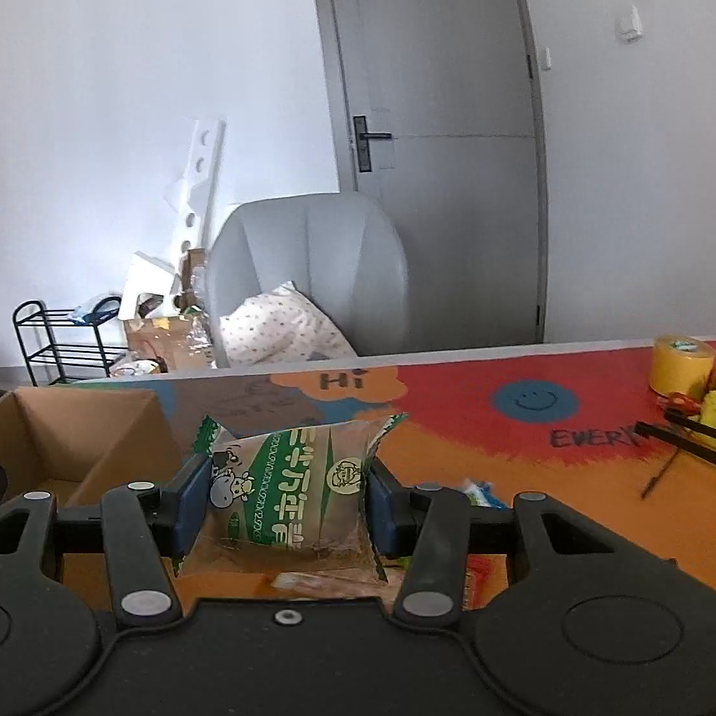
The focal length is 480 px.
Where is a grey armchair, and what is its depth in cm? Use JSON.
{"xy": [337, 246], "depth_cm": 109.8}
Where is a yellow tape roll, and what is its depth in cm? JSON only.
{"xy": [683, 362], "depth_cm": 37.4}
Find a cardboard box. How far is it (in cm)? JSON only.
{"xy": [76, 443], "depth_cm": 38.3}
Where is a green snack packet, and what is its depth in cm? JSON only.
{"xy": [283, 490], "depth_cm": 12.1}
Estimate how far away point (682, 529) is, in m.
0.24
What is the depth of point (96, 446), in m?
0.38
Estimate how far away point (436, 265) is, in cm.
193.2
